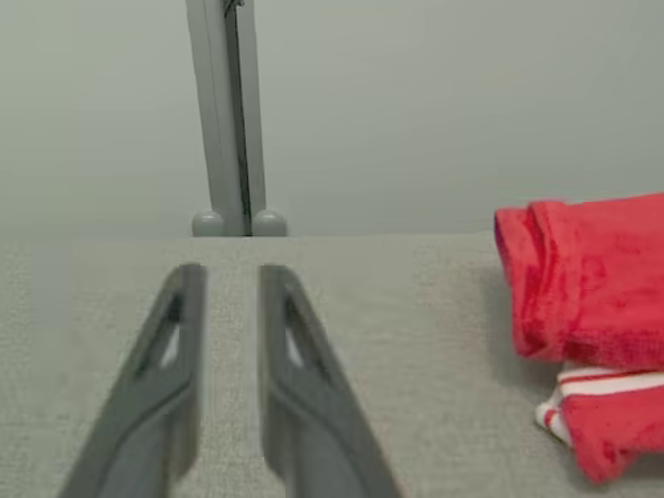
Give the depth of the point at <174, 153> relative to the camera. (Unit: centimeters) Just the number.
71
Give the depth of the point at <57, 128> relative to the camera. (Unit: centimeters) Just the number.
69
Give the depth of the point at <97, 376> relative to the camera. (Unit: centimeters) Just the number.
30
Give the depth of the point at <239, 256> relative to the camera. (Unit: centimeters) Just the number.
42
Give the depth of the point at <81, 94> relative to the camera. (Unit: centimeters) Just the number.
67
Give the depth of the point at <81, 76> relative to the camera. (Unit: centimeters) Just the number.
66
